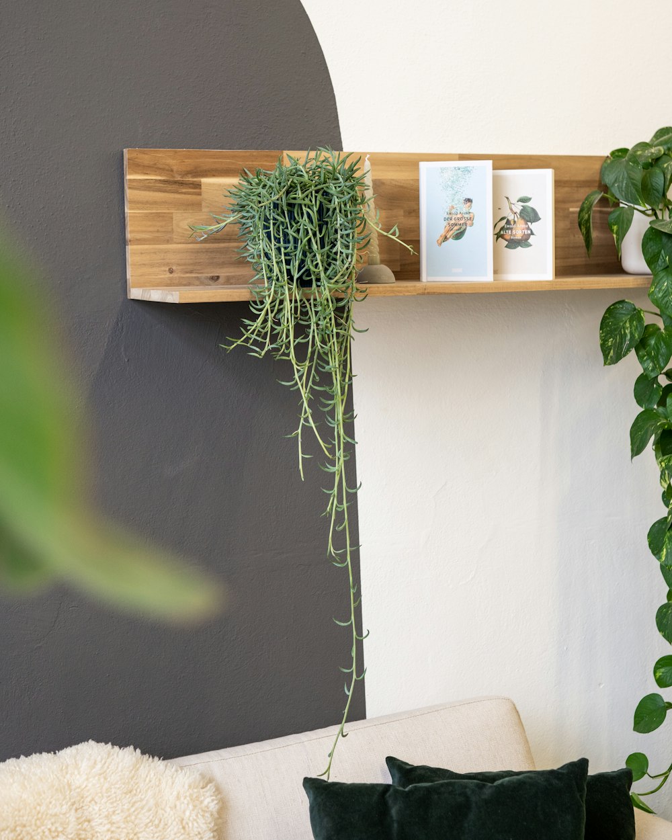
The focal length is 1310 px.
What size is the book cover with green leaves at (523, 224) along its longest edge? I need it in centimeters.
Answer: 20 centimetres
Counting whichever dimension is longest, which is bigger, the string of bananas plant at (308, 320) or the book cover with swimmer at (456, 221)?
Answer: the string of bananas plant
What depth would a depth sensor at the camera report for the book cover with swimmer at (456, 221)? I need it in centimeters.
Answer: 229 centimetres
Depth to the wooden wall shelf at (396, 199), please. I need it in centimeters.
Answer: 241 centimetres
